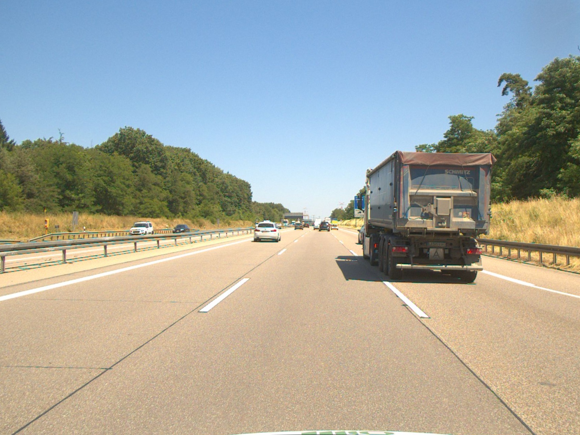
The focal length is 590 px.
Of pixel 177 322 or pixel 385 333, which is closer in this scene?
pixel 385 333

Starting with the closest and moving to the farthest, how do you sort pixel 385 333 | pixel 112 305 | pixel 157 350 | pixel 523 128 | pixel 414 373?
pixel 414 373, pixel 157 350, pixel 385 333, pixel 112 305, pixel 523 128

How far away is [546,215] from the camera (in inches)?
1299

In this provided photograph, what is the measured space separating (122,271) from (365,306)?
9.26 metres

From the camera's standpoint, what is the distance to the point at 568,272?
1949cm

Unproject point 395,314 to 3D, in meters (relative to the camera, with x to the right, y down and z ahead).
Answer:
(1.76, 1.55, 9.73)

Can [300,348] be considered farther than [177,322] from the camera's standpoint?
No

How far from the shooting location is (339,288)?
13.7 m

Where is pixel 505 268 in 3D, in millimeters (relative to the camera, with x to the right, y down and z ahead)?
(7768, 1750, 20794)

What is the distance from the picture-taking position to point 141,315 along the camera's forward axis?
30.9ft

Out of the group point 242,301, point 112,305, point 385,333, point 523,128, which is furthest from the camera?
point 523,128

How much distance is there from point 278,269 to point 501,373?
43.6 ft

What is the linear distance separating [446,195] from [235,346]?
333 inches

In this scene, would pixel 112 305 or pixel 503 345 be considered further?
pixel 112 305

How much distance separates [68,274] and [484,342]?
12.2 metres

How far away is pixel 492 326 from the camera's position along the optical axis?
876 centimetres

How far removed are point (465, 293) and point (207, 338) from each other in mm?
7113

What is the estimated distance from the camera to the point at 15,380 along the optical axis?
5.60 meters

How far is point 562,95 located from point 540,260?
116 feet

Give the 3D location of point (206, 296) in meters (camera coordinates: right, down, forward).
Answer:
(-1.68, 1.52, 11.94)

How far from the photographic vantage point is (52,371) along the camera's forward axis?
19.5ft

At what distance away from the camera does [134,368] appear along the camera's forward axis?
607 centimetres

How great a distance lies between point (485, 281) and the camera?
1501 centimetres
